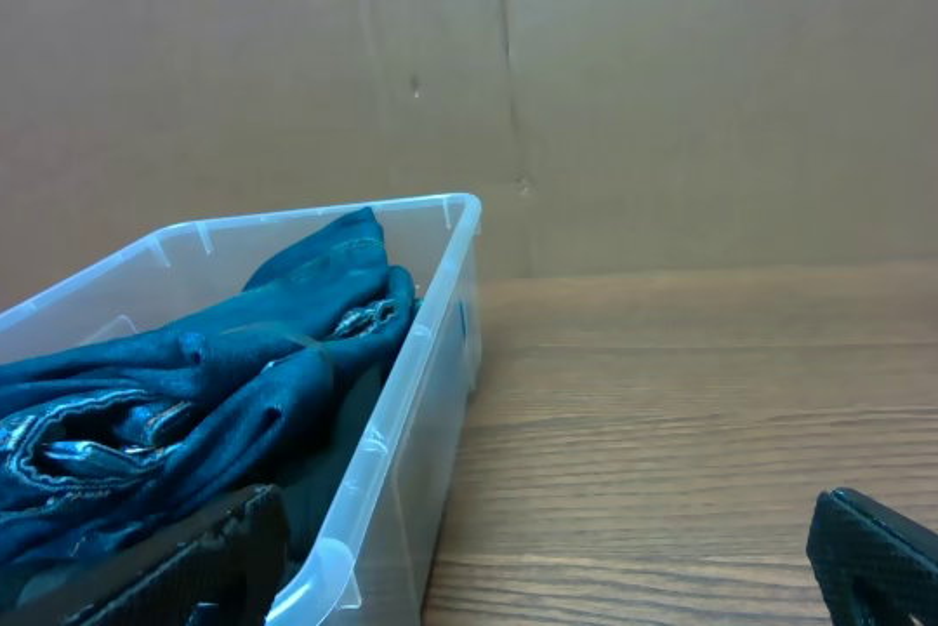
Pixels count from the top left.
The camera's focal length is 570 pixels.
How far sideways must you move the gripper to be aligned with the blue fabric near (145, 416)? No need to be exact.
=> 16 centimetres left.
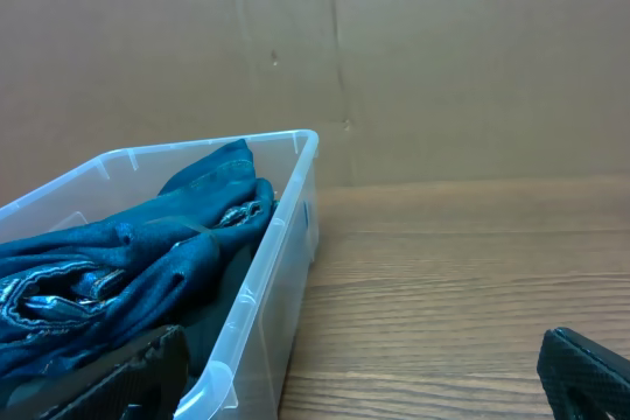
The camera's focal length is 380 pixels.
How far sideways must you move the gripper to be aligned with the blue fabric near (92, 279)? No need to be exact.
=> 16 centimetres left.
